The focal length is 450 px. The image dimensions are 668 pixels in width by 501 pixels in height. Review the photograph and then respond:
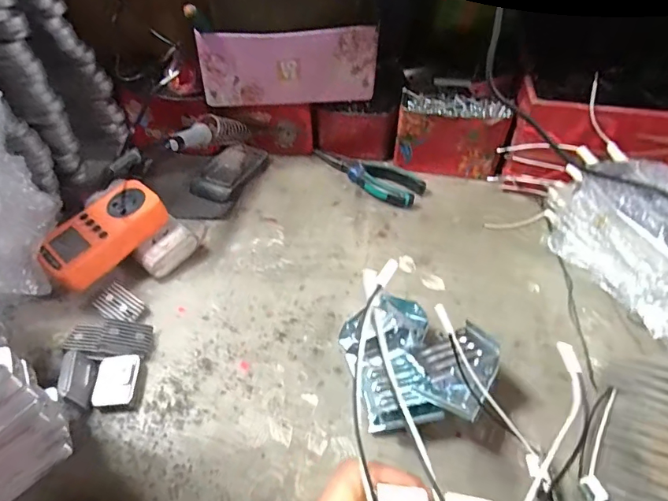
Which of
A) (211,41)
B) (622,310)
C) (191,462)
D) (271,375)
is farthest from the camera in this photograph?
(211,41)

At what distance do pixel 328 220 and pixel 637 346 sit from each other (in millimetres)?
317

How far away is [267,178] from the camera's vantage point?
1.928 ft

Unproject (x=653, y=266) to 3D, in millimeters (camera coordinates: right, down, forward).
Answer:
(262, 13, 396)

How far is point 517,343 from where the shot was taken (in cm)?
42.0

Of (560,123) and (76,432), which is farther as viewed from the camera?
(560,123)

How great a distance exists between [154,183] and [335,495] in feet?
1.616

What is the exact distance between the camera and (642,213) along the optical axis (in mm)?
400

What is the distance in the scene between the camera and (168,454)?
13.62 inches

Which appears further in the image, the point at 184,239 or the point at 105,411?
the point at 184,239

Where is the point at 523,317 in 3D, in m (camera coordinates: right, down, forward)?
(0.176, 0.062, 0.439)

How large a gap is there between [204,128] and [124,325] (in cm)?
23.2

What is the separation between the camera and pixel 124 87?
571 millimetres

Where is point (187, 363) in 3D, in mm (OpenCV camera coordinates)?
(-135, 104, 403)

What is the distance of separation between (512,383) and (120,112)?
56.3 cm

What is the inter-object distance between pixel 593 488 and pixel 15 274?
52.1 cm

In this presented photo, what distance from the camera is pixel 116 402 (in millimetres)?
363

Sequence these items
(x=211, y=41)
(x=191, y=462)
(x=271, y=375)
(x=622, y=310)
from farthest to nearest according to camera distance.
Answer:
(x=211, y=41) > (x=622, y=310) > (x=271, y=375) > (x=191, y=462)

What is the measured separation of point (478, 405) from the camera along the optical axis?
1.079 ft

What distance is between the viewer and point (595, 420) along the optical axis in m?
0.352

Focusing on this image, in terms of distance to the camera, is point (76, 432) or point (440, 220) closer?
point (76, 432)

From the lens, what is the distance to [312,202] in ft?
1.829

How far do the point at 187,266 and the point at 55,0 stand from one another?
33.3 centimetres
